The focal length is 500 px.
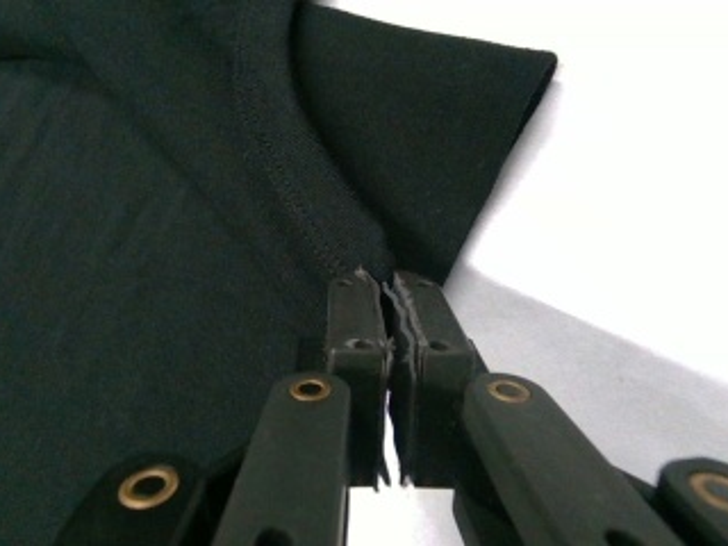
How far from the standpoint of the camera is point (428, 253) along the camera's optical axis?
0.346 ft

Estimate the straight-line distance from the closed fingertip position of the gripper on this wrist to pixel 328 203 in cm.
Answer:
2.6

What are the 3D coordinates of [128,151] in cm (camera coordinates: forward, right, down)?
(18.1, -8.9, -4.6)

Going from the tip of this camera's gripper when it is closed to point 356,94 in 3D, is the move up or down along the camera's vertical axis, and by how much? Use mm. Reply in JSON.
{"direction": "up", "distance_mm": 55}

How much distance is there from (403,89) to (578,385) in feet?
0.275

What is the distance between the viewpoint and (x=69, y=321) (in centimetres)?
16.9

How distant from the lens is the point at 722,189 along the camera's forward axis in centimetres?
10.2

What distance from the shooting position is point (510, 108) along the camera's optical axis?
123mm

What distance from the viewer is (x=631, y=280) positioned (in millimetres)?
105

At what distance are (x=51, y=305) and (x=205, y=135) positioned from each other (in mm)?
89

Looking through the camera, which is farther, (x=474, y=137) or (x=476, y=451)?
(x=474, y=137)

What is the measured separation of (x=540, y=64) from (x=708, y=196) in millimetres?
47

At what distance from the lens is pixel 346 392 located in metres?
0.069

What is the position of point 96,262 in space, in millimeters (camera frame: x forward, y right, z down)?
(171, -96, -4)

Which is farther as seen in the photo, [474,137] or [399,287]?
[474,137]

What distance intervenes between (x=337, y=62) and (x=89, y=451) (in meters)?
0.141

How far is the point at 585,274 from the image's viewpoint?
0.108 meters

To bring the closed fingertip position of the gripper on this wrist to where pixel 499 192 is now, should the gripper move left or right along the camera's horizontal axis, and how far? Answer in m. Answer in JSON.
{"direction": "right", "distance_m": 0.031}

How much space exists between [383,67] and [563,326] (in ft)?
0.255

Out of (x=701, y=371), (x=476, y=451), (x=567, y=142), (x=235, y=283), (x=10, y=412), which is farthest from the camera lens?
(x=10, y=412)

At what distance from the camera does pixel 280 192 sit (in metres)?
0.128

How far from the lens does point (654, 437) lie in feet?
0.315

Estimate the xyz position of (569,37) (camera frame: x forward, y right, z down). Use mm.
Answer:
(124, 50, -58)

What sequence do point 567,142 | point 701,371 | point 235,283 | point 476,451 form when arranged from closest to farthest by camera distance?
point 476,451, point 701,371, point 567,142, point 235,283

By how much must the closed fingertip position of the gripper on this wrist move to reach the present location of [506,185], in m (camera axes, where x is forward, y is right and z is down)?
(0.008, 0.033, -0.027)
